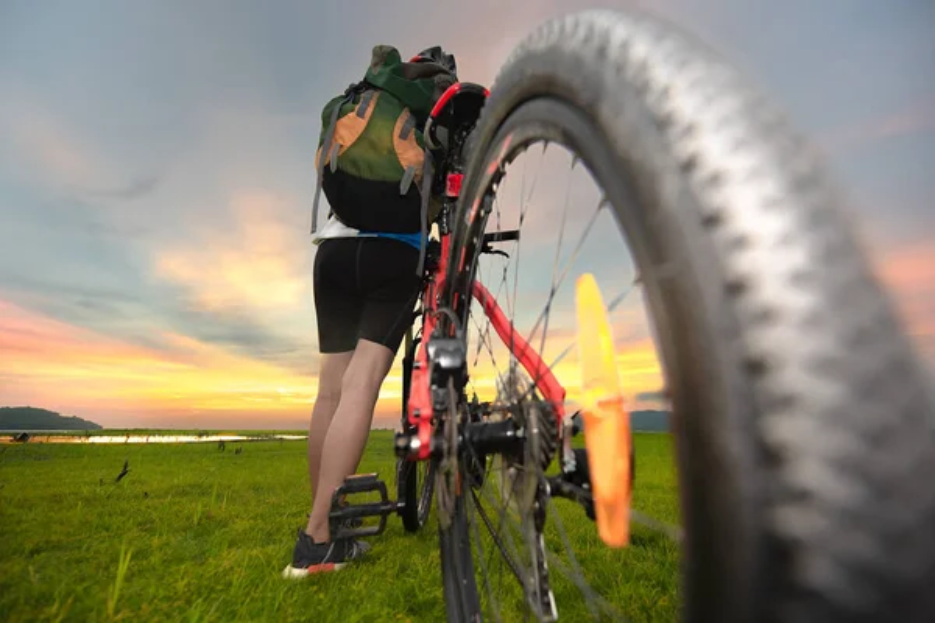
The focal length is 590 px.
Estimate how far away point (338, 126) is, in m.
1.727
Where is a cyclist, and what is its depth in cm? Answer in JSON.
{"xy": [363, 274], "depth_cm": 186.4}
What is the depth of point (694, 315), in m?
0.641
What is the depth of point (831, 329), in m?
0.605
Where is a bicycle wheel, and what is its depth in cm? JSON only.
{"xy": [413, 471], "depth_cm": 200.5}
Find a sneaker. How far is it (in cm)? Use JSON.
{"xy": [323, 555], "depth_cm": 177.3}
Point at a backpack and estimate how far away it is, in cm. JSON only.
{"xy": [381, 147], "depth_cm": 171.0}
